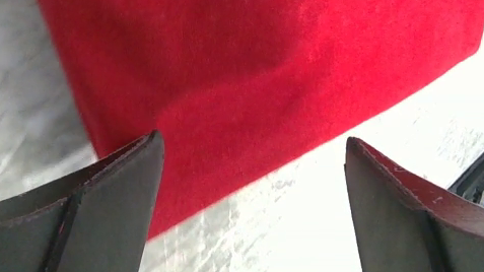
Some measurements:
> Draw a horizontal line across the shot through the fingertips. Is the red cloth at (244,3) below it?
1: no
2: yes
1
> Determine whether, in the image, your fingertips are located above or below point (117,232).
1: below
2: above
2
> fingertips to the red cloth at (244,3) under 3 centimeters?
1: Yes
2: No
2
